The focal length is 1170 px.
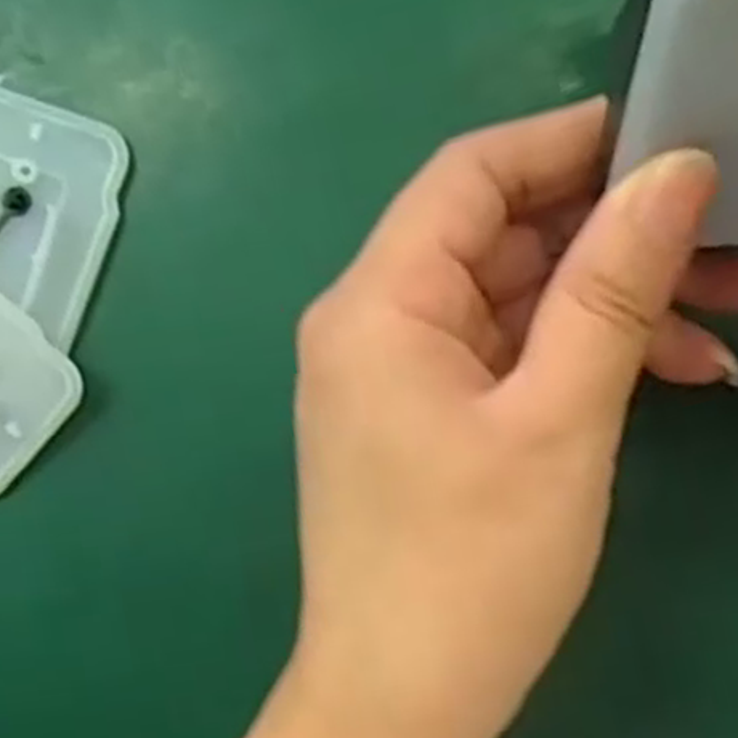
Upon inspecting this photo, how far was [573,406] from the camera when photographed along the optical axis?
19.6 centimetres

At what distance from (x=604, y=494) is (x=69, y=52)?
16.5cm

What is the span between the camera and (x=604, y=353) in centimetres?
20.1

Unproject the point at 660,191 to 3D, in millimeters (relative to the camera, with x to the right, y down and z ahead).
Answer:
(48, -28, 202)

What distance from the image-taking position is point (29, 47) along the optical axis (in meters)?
0.281

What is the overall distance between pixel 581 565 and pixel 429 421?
0.037 metres

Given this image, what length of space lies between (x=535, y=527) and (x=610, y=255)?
0.158ft

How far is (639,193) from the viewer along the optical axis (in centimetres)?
20.3

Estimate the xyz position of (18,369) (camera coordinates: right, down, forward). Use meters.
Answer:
(-0.080, 0.001, 0.267)

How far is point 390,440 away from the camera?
0.194 metres

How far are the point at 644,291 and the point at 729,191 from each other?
0.024 meters

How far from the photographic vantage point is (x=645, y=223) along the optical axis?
202 millimetres

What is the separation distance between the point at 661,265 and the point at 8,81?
16.1 centimetres

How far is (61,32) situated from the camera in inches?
11.05

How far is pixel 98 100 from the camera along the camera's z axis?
0.915ft

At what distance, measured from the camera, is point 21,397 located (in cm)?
27.0

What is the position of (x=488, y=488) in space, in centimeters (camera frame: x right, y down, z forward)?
(1.9, 2.0, 18.9)

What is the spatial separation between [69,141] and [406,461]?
5.13 inches
